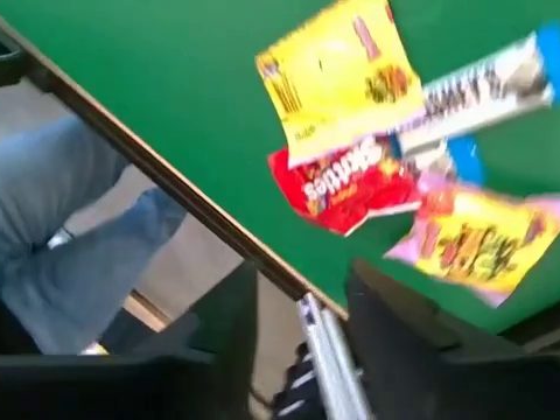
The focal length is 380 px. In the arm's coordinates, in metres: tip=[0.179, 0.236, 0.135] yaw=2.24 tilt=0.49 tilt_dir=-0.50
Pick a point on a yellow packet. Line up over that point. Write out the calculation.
Yellow packet: pixel (340, 77)
Spot straight below the gripper: (390, 136)
Error right in the picture ≈ -0.031 m
Error up in the picture ≈ 0.028 m
Picture right, in the arm's axes = (cos(yaw), sin(yaw)) = (cos(2.24), sin(2.24)) = (-0.620, 0.784)
Picture up, in the arm's axes = (-sin(yaw), cos(yaw)) = (-0.784, -0.620)
Move = error right · picture right + error up · picture up = -0.031 · (-0.620, 0.784) + 0.028 · (-0.784, -0.620) = (-0.003, -0.042) m
New position = tip + move = (0.179, 0.236) + (-0.003, -0.042) = (0.176, 0.194) m
Distance to move = √((-0.003)² + (-0.042)²) = 0.042 m
Lined up before moving (within 0.02 m)? 0.042 ≥ 0.02, so no
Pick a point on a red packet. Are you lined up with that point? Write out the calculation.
Red packet: pixel (355, 186)
Spot straight below the gripper: (390, 136)
Error right in the picture ≈ -0.015 m
Error up in the picture ≈ -0.034 m
Picture right, in the arm's axes = (cos(yaw), sin(yaw)) = (cos(2.24), sin(2.24)) = (-0.620, 0.784)
Picture up, in the arm's axes = (-sin(yaw), cos(yaw)) = (-0.784, -0.620)
Move = error right · picture right + error up · picture up = -0.015 · (-0.620, 0.784) + (-0.034) · (-0.784, -0.620) = (0.036, 0.009) m
New position = tip + move = (0.179, 0.236) + (0.036, 0.009) = (0.215, 0.245) m
Distance to move = √(0.036² + 0.009²) = 0.037 m
Lined up (within 0.02 m)? 0.037 ≥ 0.02, so no
